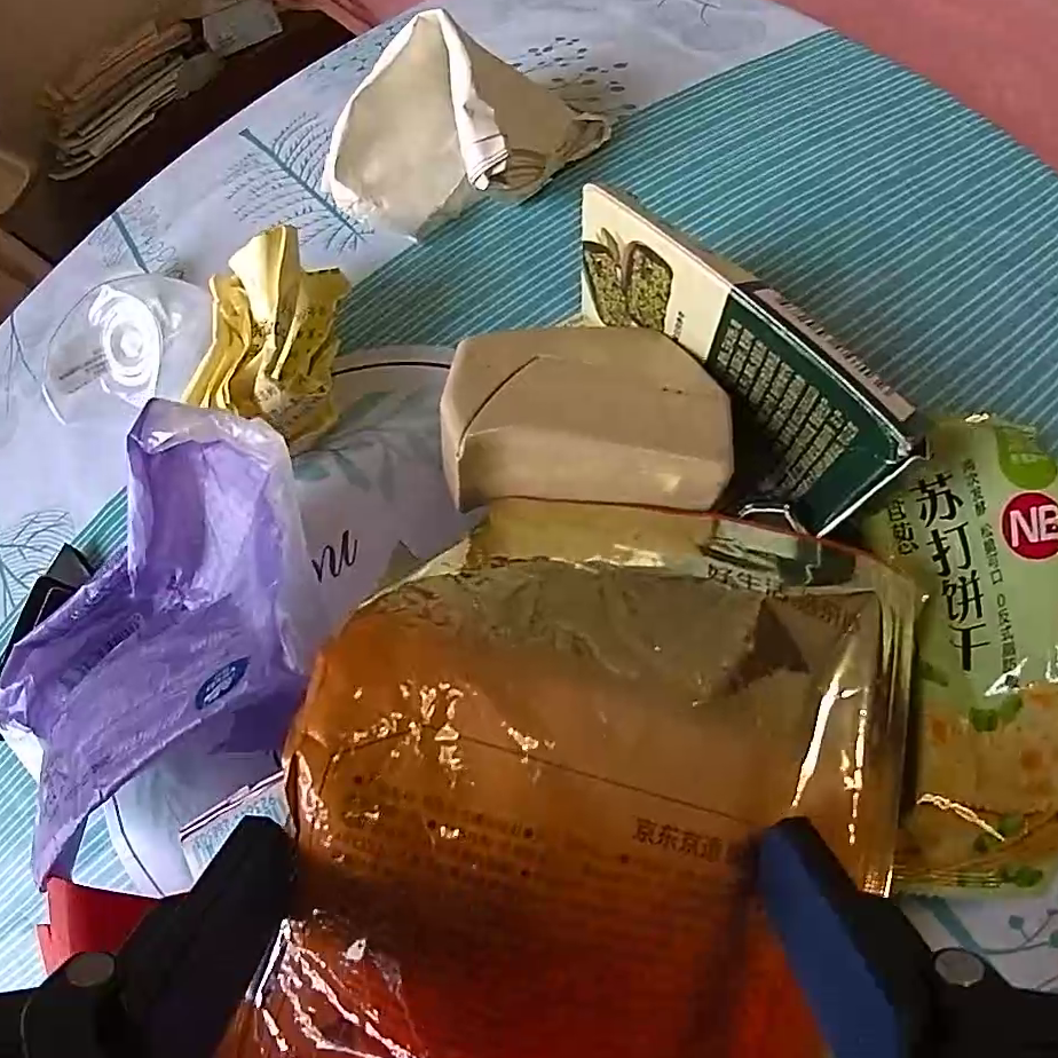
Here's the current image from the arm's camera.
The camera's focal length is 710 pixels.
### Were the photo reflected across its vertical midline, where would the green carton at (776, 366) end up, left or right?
Left

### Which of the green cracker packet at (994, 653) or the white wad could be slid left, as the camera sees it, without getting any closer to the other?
The white wad

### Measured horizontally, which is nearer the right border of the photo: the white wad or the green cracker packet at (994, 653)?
The green cracker packet

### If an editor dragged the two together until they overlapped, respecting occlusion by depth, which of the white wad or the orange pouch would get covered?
The white wad

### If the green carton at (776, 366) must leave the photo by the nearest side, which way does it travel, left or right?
Right

